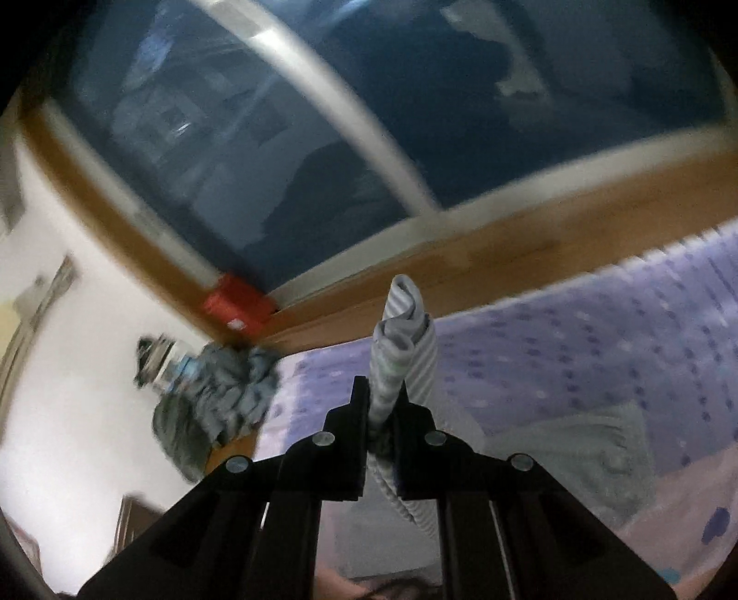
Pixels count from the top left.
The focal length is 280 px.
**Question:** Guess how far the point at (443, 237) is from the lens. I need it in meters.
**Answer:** 0.478 meters.

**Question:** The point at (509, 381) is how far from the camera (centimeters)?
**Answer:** 32.1 centimeters.

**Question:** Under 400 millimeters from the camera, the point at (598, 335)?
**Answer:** Yes.

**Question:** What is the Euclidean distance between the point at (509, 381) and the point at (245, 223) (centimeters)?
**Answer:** 60.1 centimeters.

